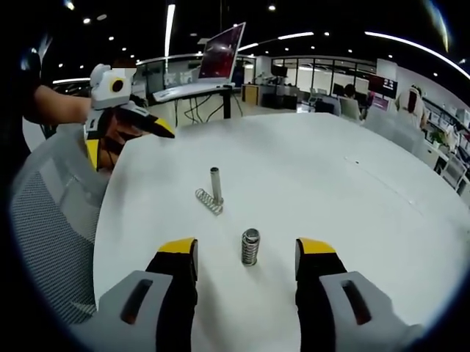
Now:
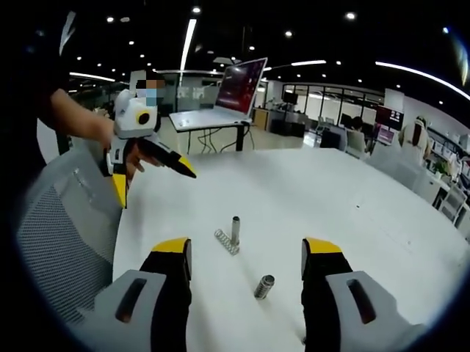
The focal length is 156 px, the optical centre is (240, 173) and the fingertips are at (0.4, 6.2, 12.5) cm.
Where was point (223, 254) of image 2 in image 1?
[206, 215]
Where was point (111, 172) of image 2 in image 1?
[86, 140]
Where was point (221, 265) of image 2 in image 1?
[204, 228]
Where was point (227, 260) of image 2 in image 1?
[210, 222]
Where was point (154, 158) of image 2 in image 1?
[133, 127]
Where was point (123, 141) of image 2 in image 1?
[99, 112]
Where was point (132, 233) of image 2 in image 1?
[114, 205]
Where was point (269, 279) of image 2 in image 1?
[252, 233]
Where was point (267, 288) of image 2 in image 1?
[253, 248]
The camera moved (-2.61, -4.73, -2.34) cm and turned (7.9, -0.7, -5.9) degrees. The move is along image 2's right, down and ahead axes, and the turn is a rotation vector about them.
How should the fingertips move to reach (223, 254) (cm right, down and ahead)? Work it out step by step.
Match in image 1: (206, 215)
Lens distortion: small
Corrected for the turn = (206, 215) rotated by (-7.9, 0.7, 5.9) degrees = (201, 235)
Shift in x = 201 - 223 = -22 px
Pixels from centre = 201 - 240 = -39 px
Depth = (focal length · move right - pixels from centre · move ahead) / shift = (156 · (-2.61) - (-39) · (-2.34)) / (-22) = (-407.16 - 91.26) / (-22) = -498.42 / (-22) = 22.7 cm
Right of the camera ≈ -2.8 cm
Down from the camera ≈ 13.2 cm
Offset = (right, down, depth) - fingertips = (-2.8, 13.2, 22.7) - (0.4, 6.2, 12.5) = (-3.2, 7.0, 10.2) cm
Is that point where the fingertips would close? no
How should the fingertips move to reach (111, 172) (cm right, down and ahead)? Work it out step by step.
Match in image 1: (86, 140)
Lens distortion: too large to triangulate
Estimated depth ≈ 17.8 cm
Right of the camera ≈ -19.6 cm
Down from the camera ≈ -0.1 cm
Offset = (right, down, depth) - fingertips = (-19.6, -0.1, 17.8) - (0.4, 6.2, 12.5) = (-20.0, -6.3, 5.3) cm
Is that point where the fingertips would close? no
